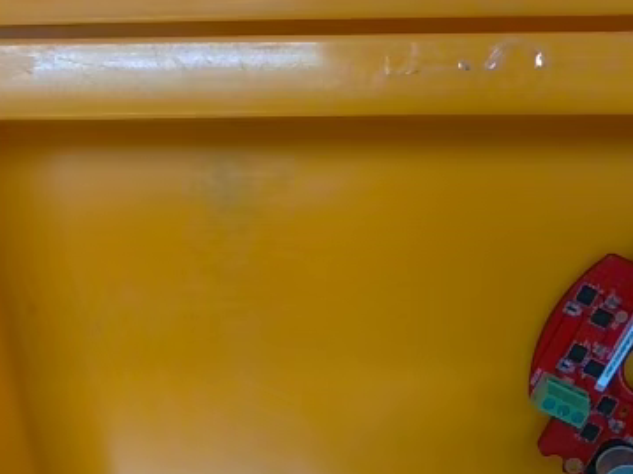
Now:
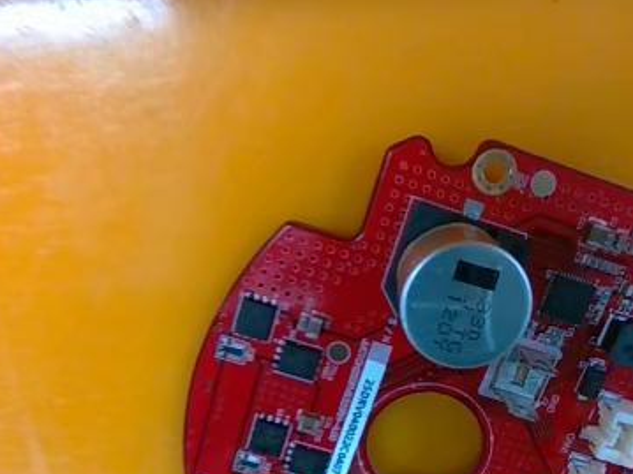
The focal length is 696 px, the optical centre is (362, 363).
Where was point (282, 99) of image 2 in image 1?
[622, 199]
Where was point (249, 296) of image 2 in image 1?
[586, 285]
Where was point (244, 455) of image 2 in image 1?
[563, 361]
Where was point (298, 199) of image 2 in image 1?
[617, 244]
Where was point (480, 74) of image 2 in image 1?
out of view
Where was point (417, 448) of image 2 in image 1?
out of view
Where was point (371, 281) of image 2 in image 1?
out of view
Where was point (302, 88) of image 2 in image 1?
[631, 196]
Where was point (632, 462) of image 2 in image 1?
out of view
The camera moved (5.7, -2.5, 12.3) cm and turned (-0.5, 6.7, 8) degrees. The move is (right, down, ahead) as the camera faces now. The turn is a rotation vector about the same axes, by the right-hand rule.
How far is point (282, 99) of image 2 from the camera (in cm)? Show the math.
Same point in image 1: (622, 199)
Lens distortion: small
Without the rotation = (622, 199) rotated by (0.5, -6.7, -8) degrees = (509, 170)
Shift in x = 509 - 282 = 227 px
Pixels from centre = 509 - 362 = 147 px
Depth = (focal length · move right - pixels from centre · move ahead) / shift = (696 · 5.7 - 147 · 12.3) / 227 = (3967.2 - 1808.1) / 227 = 2159.1 / 227 = 9.5 cm
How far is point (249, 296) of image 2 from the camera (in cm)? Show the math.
Same point in image 1: (586, 285)
Lens distortion: small
Without the rotation = (586, 285) rotated by (0.5, -6.7, -8) degrees = (487, 257)
Shift in x = 487 - 249 = 238 px
Pixels from centre = 487 - 362 = 125 px
Depth = (focal length · move right - pixels from centre · move ahead) / shift = (696 · 5.7 - 125 · 12.3) / 238 = (3967.2 - 1537.5) / 238 = 2429.7 / 238 = 10.2 cm
